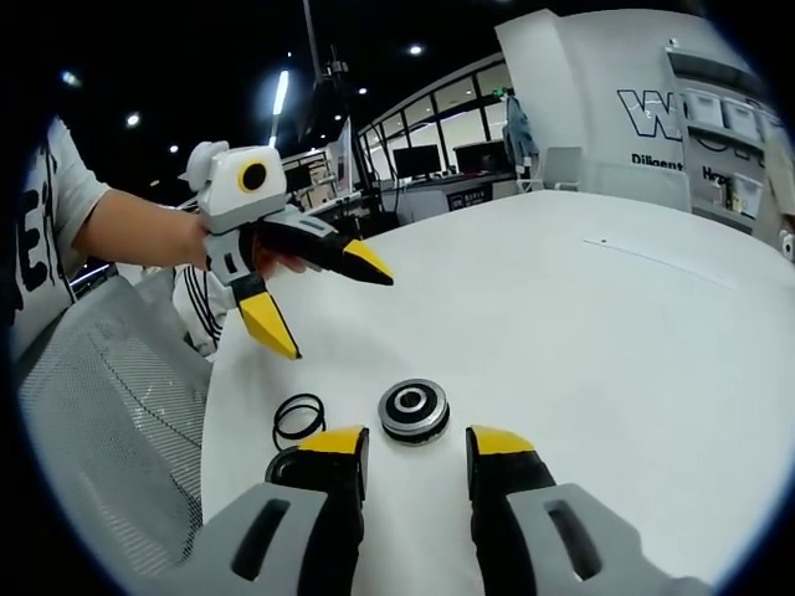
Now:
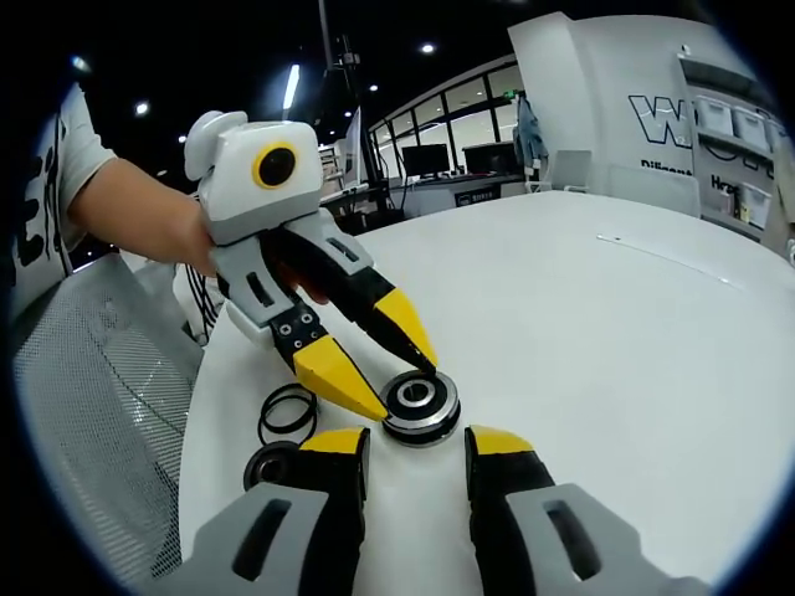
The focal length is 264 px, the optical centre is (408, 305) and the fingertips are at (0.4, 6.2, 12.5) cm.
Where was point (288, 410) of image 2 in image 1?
[300, 418]
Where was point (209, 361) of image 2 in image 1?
[219, 372]
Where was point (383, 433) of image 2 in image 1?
[382, 435]
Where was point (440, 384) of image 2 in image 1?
[431, 391]
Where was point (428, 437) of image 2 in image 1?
[423, 437]
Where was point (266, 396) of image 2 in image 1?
[278, 406]
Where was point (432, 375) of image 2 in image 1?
[424, 384]
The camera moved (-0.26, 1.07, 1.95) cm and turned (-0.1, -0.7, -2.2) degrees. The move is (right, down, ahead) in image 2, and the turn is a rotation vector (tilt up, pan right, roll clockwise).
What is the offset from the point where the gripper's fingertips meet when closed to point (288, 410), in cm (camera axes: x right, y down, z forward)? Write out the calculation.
In image 1: (300, 418)
Lens distortion: too large to triangulate
Depth by eye: about 15.7 cm
Right of the camera: about -8.2 cm
Down from the camera: about 7.2 cm
Offset = (right, down, depth) - fingertips = (-8.2, 7.2, 15.7) - (0.4, 6.2, 12.5) = (-8.6, 1.0, 3.2) cm
Is that point where the fingertips would close? no
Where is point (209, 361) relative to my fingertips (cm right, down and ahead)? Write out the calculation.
In image 1: (219, 372)
Lens distortion: too large to triangulate
Depth by eye: about 23.3 cm
Right of the camera: about -22.7 cm
Down from the camera: about 6.4 cm
Offset = (right, down, depth) - fingertips = (-22.7, 6.4, 23.3) - (0.4, 6.2, 12.5) = (-23.1, 0.2, 10.8) cm
Is that point where the fingertips would close? no
